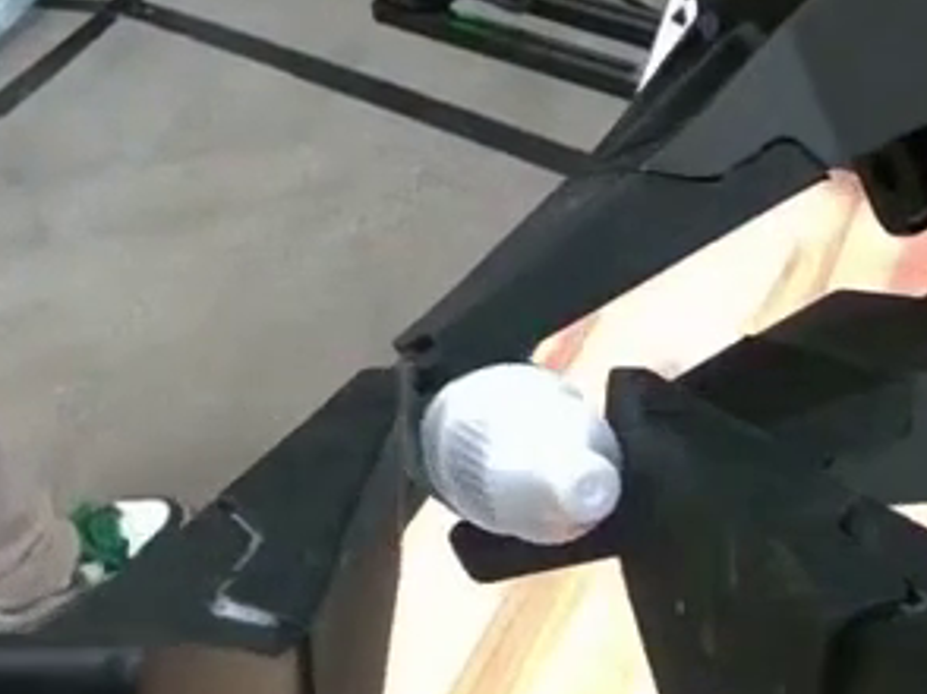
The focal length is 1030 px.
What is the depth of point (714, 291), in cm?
60.7
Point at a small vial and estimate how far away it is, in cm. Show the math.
Pixel: (518, 446)
Endpoints: (450, 386), (591, 526)
Apparent size = √((591 − 450)² + (526 − 386)²) = 199 px
Actual size ≈ 2.0 cm
Distance from the camera = focal length × actual size ÷ apparent size = 1030 × 2.0 ÷ 199 = 10.4 cm
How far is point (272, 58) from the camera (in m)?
2.228
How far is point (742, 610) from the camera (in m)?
0.080
